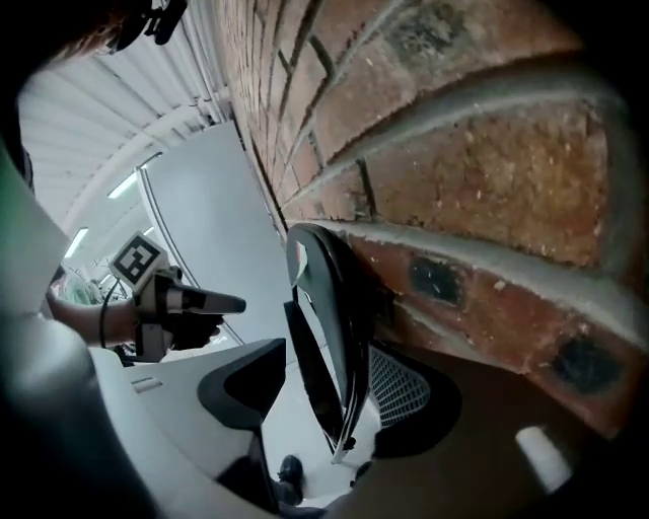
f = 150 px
**between the point at <225, 184> and the point at <413, 281> which is further from camera**
The point at <225, 184>

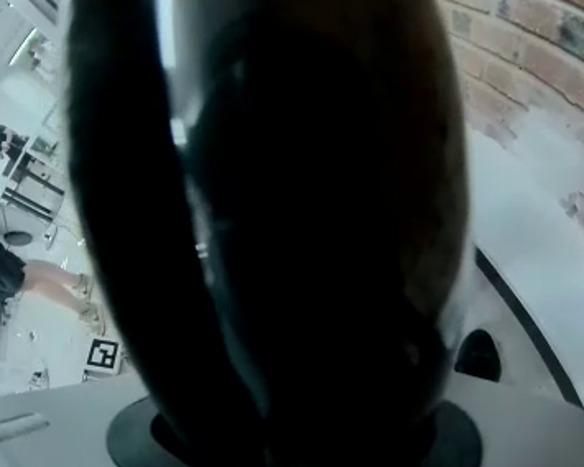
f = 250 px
**between the point at <502, 163> and the point at <489, 232> which is further from camera**
The point at <489, 232>

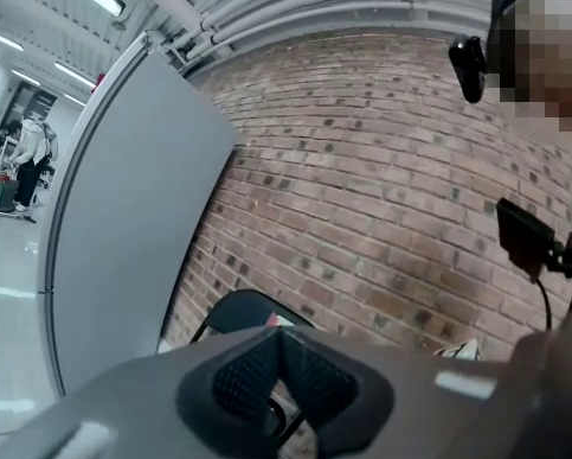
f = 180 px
**between the point at <341, 109> and the point at <199, 100> which is further from camera**
The point at <341, 109>

